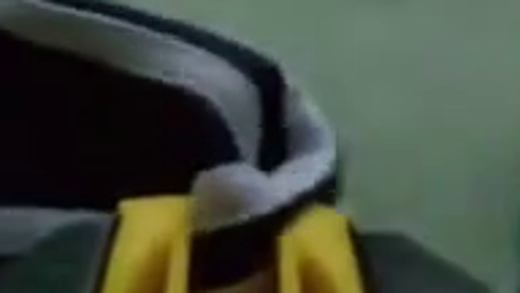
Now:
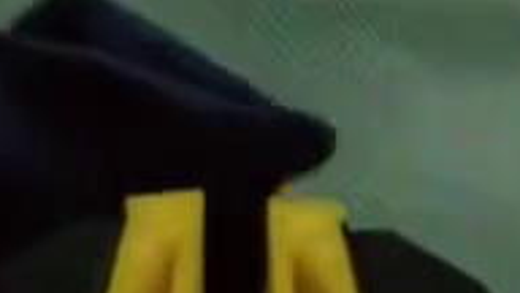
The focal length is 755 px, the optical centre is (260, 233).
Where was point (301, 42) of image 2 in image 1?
out of view
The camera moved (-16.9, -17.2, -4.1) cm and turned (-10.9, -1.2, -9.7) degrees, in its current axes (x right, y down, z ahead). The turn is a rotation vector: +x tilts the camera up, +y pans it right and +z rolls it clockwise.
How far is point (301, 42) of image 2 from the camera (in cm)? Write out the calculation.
In image 1: out of view, so can't triangulate
Estimated depth ≈ 42.7 cm
